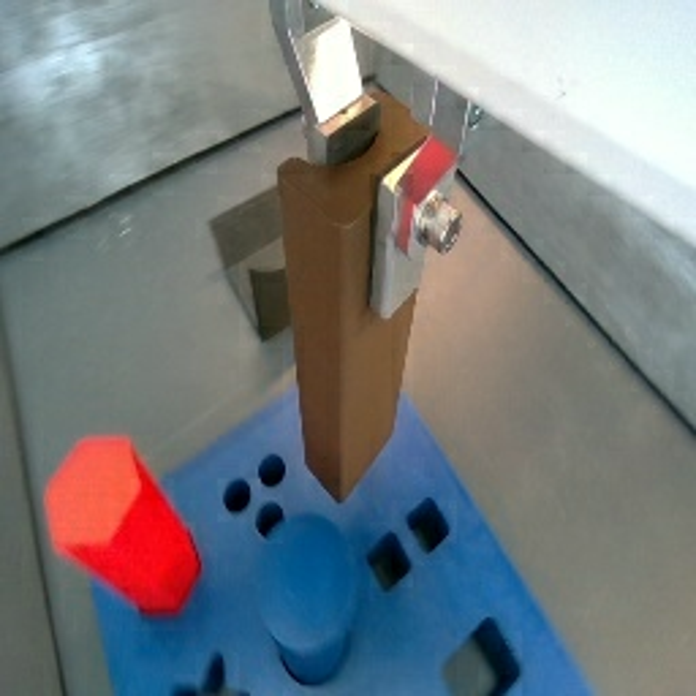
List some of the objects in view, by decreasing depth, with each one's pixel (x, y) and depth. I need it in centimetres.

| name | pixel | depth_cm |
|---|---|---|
| blue board with holes | [444, 610] | 25.8 |
| red hexagonal prism | [107, 515] | 17.9 |
| blue cylinder | [308, 588] | 16.7 |

